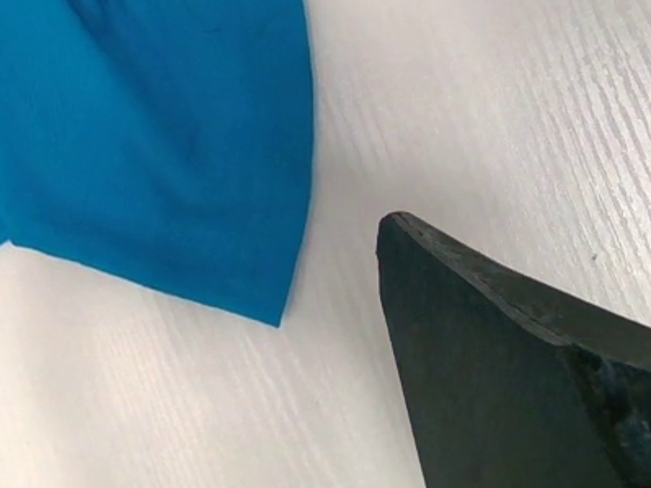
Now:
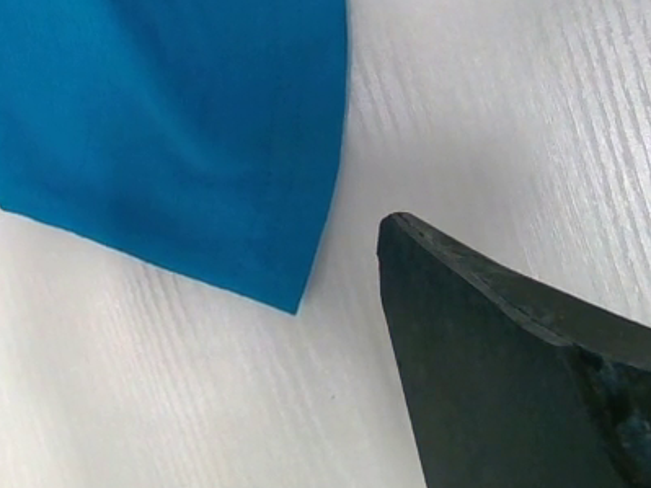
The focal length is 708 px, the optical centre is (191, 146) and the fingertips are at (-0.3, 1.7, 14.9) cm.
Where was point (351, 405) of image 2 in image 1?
[334, 410]
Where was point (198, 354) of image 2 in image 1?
[193, 371]
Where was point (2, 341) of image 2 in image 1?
[15, 369]
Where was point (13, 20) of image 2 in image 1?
[21, 76]
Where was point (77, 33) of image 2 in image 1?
[78, 85]
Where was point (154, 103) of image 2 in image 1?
[148, 144]
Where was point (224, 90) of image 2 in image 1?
[208, 130]
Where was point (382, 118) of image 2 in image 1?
[347, 148]
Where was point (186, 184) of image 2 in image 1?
[178, 214]
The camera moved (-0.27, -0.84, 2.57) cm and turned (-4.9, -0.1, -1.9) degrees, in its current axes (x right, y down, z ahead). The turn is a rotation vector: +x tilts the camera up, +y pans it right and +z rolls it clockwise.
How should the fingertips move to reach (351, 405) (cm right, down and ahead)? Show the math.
Same point in image 1: (334, 410)
Lens distortion: small
With the camera's turn undone = (334, 410) rotated by (4.9, 0.1, 1.9) degrees = (324, 348)
Disparity in y = 348 - 405 = -57 px
Pixels from centre = 348 - 146 = 202 px
Depth = (focal length · move down - pixels from centre · move ahead) / disparity = (708 · (-0.84) - 202 · 2.57) / (-57) = (-594.72 - 519.14) / (-57) = -1113.86 / (-57) = 19.5 cm
Right of the camera = (x - centre x) · depth / focal length = (351 - 191) · 19.5 / 708 = 4.4 cm
Down from the camera = (y - centre y) · depth / focal length = (405 - 146) · 19.5 / 708 = 7.1 cm
Offset = (right, down, depth) - fingertips = (4.4, 7.1, 19.5) - (-0.3, 1.7, 14.9) = (4.7, 5.4, 4.6) cm
Would the fingertips close on that exact spot? no
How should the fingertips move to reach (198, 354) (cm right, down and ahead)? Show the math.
Same point in image 1: (193, 371)
Lens distortion: small
With the camera's turn undone = (193, 371) rotated by (4.9, 0.1, 1.9) degrees = (188, 306)
Disparity in y = 306 - 354 = -48 px
Pixels from centre = 306 - 146 = 160 px
Depth = (focal length · move down - pixels from centre · move ahead) / disparity = (708 · (-0.84) - 160 · 2.57) / (-48) = (-594.72 - 411.2) / (-48) = -1005.92 / (-48) = 21.0 cm
Right of the camera = (x - centre x) · depth / focal length = (198 - 191) · 21.0 / 708 = 0.2 cm
Down from the camera = (y - centre y) · depth / focal length = (354 - 146) · 21.0 / 708 = 6.2 cm
Offset = (right, down, depth) - fingertips = (0.2, 6.2, 21.0) - (-0.3, 1.7, 14.9) = (0.5, 4.5, 6.1) cm
Would the fingertips close on that exact spot? no
